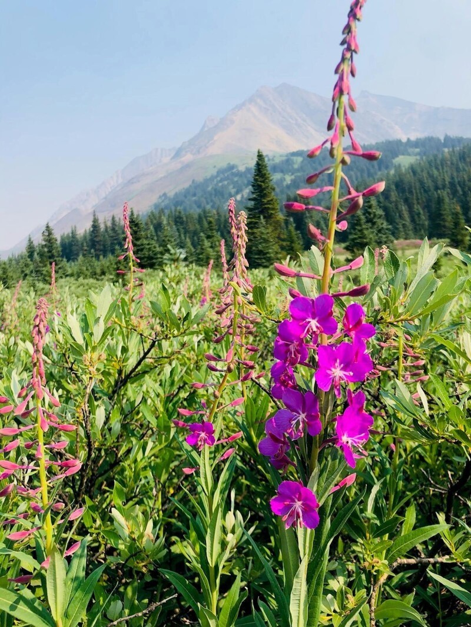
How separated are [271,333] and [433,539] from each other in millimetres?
2929

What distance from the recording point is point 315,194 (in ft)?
4.16

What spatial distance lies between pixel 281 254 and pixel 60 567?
4885 centimetres

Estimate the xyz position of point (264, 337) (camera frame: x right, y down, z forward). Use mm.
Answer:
(325, 278, 4715)

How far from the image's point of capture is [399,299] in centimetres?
158

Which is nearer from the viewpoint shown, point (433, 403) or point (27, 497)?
point (27, 497)

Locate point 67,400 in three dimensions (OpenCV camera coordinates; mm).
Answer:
(-1123, 580, 2768)

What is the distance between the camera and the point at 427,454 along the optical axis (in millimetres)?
2074

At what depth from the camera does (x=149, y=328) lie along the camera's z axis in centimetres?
381

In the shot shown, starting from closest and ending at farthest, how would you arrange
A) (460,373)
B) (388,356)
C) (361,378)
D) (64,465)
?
(361,378) → (64,465) → (460,373) → (388,356)

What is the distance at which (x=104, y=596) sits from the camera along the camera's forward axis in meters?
1.56

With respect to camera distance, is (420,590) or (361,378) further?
(420,590)

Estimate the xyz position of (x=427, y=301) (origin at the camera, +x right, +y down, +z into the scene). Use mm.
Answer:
(730, -46, 1573)

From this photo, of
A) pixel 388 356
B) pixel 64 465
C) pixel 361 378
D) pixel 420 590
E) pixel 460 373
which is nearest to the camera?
pixel 361 378

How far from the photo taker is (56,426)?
134 centimetres

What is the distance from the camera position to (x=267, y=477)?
193cm

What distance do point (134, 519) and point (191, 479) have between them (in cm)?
47

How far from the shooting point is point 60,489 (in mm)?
2160

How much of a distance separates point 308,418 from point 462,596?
753 millimetres

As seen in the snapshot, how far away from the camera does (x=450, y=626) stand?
5.22ft

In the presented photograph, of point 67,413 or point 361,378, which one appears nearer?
point 361,378

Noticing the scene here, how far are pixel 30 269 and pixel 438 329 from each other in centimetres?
7580

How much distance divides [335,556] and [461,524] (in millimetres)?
638
